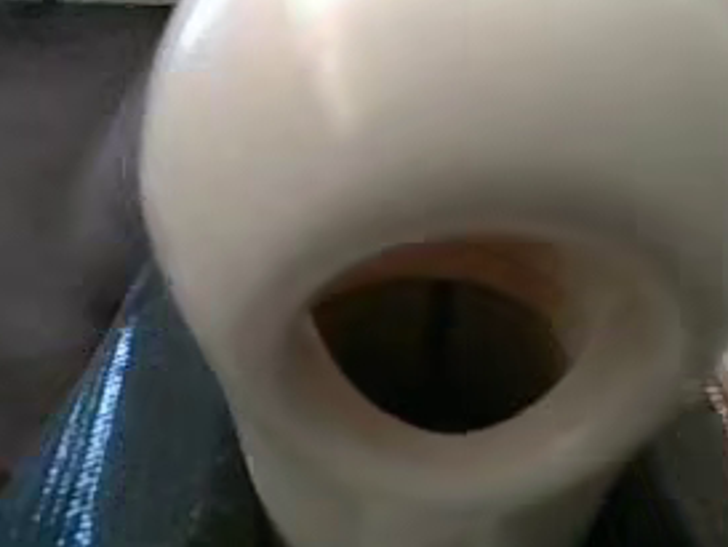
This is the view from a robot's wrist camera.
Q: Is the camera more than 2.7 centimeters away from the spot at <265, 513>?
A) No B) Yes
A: B)
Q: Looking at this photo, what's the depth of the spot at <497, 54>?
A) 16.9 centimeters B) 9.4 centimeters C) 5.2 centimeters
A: C)
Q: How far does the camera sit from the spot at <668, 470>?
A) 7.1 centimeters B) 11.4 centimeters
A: A)
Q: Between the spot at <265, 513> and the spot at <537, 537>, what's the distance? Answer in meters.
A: 0.016 meters
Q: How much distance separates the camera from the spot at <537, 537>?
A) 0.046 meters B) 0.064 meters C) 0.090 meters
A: B)
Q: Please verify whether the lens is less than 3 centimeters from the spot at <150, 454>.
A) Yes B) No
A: B)
